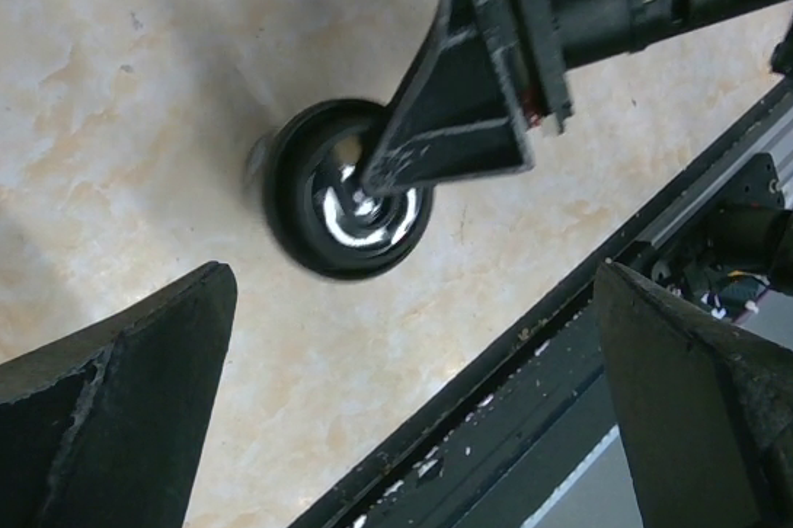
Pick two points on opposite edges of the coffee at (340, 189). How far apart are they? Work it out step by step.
True size ≈ 8.4 cm
Edge pixels: (296, 116), (388, 268)
Size in pixels = sqrt((388 - 296)^2 + (268 - 116)^2) = 178 px
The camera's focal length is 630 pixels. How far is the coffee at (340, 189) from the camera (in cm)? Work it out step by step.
Distance = focal length * true size / size in pixels = 630 * 8.4 / 178 = 29.7 cm
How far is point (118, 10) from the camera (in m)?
0.329
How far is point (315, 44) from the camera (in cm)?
38.6
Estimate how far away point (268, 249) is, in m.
0.384
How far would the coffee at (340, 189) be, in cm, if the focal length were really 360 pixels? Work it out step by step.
Distance = focal length * true size / size in pixels = 360 * 8.4 / 178 = 17.0 cm
